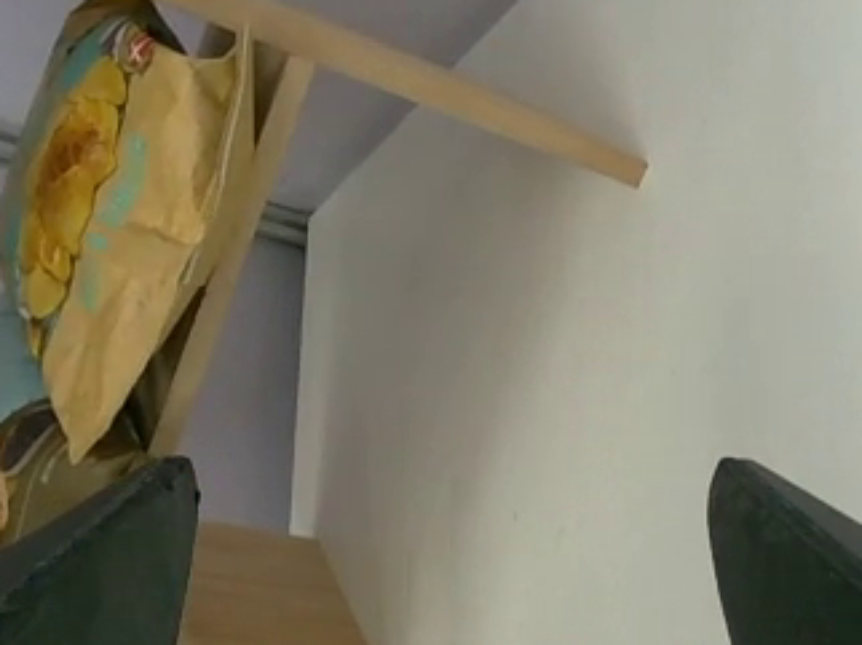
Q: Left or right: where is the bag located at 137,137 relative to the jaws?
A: Going by the photo, left.
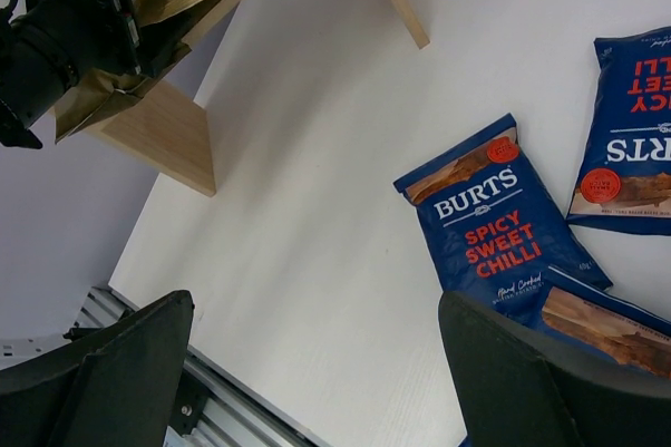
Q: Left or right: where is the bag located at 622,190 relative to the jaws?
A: Going by the photo, right.
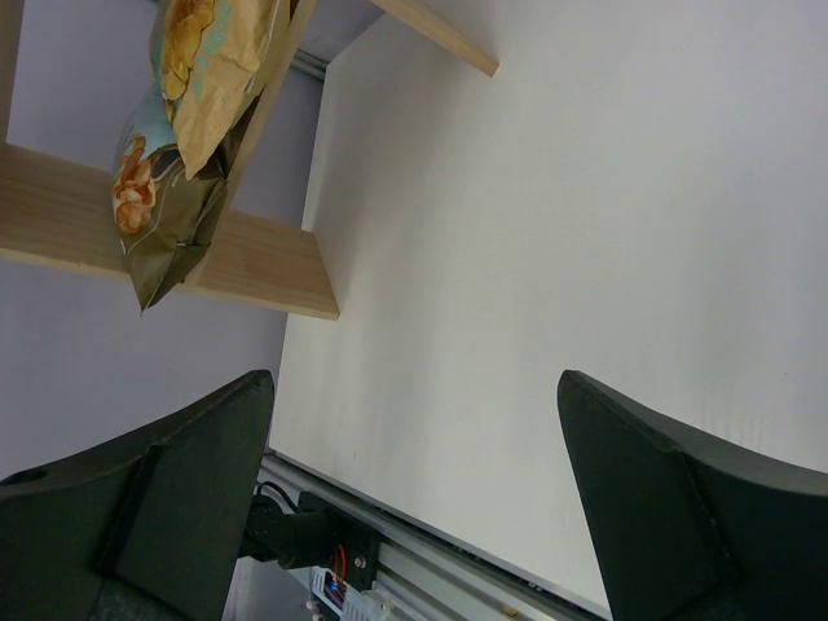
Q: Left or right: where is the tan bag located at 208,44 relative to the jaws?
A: Going by the photo, left.
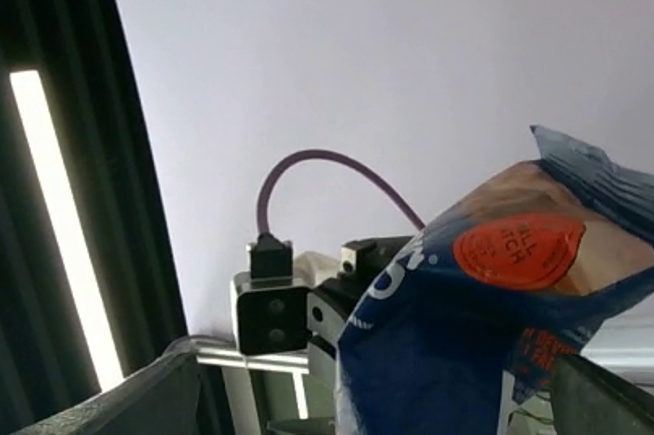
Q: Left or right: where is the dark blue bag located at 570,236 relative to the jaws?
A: Going by the photo, right.
